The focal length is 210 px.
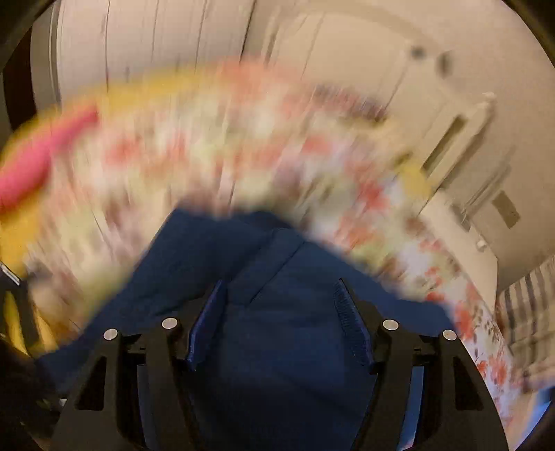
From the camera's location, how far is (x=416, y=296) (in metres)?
0.237

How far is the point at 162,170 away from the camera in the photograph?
0.664 feet

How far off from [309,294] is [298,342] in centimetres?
3.4

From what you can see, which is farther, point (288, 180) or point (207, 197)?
point (288, 180)

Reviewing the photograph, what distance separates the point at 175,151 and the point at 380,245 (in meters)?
0.290

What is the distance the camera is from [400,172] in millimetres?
753

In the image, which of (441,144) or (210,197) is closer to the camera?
(210,197)

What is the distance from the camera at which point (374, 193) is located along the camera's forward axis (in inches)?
13.32

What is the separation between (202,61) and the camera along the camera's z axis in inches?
51.64

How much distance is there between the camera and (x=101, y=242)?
15.7 centimetres

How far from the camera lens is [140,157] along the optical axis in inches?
7.93

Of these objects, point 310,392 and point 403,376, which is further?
point 310,392

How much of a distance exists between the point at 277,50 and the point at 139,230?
5.646 feet

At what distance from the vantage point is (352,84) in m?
0.936

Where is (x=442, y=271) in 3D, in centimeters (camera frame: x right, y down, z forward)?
(27.3, 7.1, 27.5)

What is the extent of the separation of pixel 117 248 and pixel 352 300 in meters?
0.207

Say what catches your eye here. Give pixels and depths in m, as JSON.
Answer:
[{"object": "jacket", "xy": [278, 382], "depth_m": 0.095}, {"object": "white nightstand", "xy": [451, 222], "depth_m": 0.664}]

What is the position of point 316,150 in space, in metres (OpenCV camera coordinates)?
(0.056, -0.117, 0.302)
